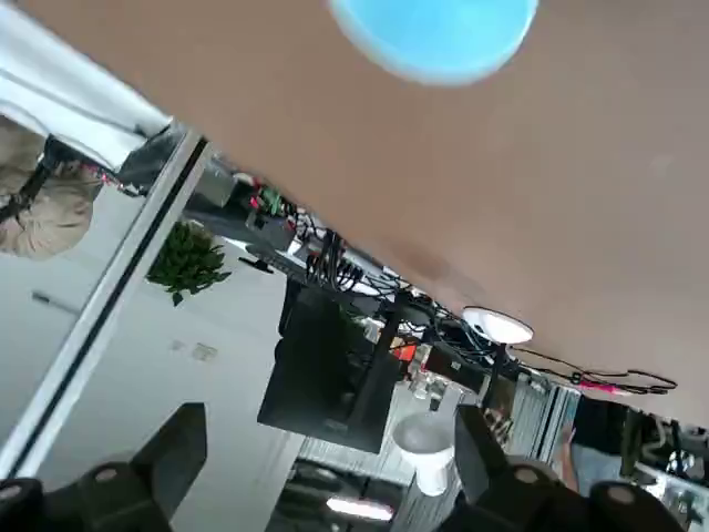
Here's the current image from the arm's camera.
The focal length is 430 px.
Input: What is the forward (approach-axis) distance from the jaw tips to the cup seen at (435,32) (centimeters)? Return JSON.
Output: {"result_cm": 8.6}
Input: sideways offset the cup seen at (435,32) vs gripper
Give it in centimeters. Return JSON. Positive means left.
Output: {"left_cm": -4.8}
